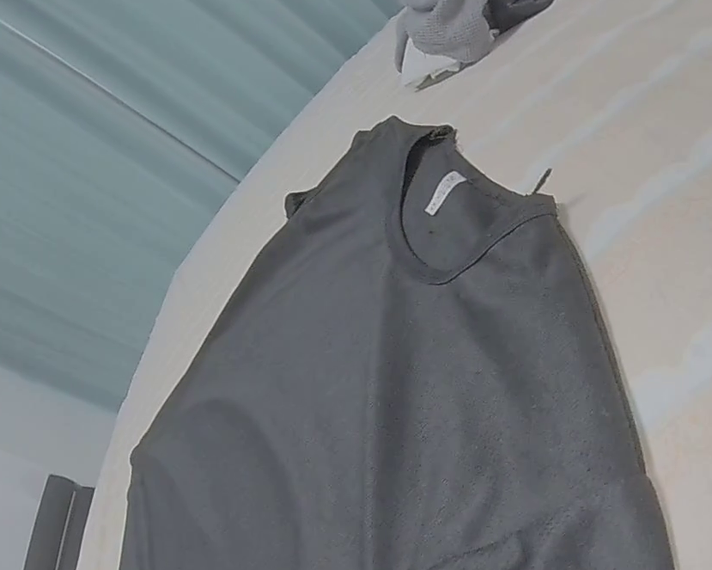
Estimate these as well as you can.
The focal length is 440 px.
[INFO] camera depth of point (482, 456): 143 millimetres
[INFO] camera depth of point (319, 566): 181 millimetres
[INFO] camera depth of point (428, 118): 410 millimetres
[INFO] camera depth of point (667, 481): 91 millimetres
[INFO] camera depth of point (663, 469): 94 millimetres
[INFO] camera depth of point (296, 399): 287 millimetres
